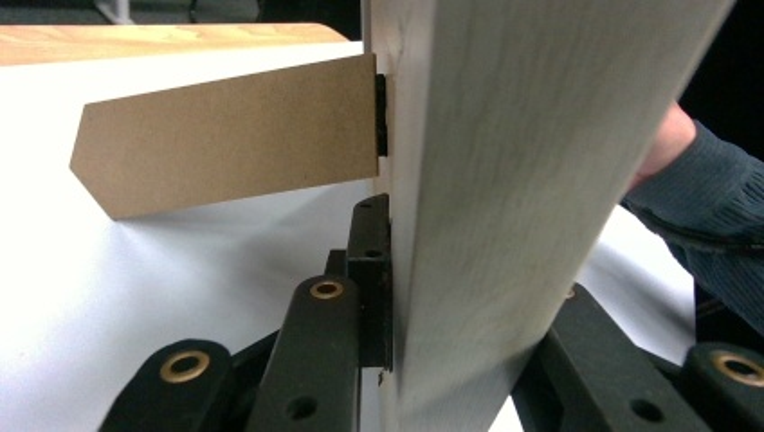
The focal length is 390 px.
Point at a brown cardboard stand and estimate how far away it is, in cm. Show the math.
Position in the image: (226, 135)
Opposite edges: (220, 80), (241, 197)
Span in the image = √((241 − 220)² + (197 − 80)²) = 119 px
Actual span ≈ 5.3 cm
Distance = focal length × actual span / span in the image = 390 × 5.3 / 119 = 17.4 cm
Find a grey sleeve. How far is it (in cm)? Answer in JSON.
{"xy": [698, 216], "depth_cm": 26.2}
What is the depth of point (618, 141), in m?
0.042
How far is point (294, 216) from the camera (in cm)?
26.2
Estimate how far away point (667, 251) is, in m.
0.443
